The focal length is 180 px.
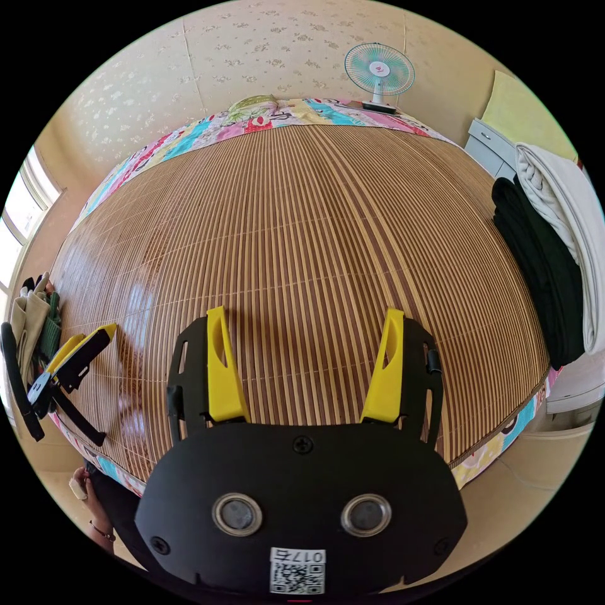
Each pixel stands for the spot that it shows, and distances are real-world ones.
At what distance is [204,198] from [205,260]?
0.176m

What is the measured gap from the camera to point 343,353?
17.3 cm

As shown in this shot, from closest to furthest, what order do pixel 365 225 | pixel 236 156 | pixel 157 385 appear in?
1. pixel 157 385
2. pixel 365 225
3. pixel 236 156

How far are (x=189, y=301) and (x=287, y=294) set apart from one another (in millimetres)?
128

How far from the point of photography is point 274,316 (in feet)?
0.622

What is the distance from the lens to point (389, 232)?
0.231m

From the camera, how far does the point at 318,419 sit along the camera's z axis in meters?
0.150

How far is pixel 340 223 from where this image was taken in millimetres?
239

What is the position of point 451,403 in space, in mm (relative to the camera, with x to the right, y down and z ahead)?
(169, 108, 144)

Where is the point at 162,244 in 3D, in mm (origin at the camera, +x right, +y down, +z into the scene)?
(-253, -114, 244)

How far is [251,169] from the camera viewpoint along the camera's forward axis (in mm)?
317

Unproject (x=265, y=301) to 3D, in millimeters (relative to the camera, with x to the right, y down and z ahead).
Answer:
(-44, -8, 198)

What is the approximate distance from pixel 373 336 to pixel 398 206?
0.783 feet

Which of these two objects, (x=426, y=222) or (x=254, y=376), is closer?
(x=254, y=376)

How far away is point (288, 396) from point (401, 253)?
0.229 m

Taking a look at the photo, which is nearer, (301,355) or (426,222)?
(301,355)

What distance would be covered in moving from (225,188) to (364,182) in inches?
10.85

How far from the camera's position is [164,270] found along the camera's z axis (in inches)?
8.72

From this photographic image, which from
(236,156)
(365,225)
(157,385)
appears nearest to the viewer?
(157,385)

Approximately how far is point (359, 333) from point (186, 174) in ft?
1.935

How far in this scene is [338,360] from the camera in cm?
17.0

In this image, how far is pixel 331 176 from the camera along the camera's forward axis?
29.1cm

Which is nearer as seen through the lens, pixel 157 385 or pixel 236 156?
pixel 157 385
